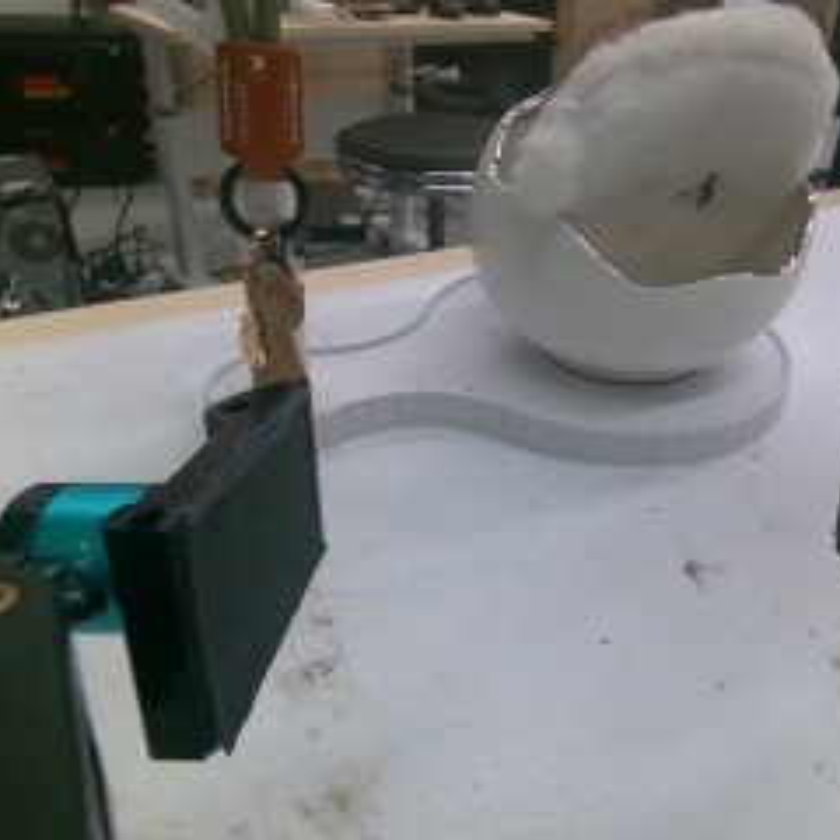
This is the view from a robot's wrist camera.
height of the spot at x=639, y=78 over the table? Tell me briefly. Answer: Its height is 13.2 cm.
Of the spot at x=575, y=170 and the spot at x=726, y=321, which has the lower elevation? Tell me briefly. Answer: It's the spot at x=726, y=321.
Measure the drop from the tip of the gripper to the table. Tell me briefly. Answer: I'd estimate 10.4 cm.
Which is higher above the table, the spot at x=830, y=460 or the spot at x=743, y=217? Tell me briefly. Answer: It's the spot at x=743, y=217.
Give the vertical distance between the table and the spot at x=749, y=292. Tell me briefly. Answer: It's 6.6 cm up.
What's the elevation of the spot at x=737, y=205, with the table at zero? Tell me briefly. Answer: Its height is 8.4 cm.
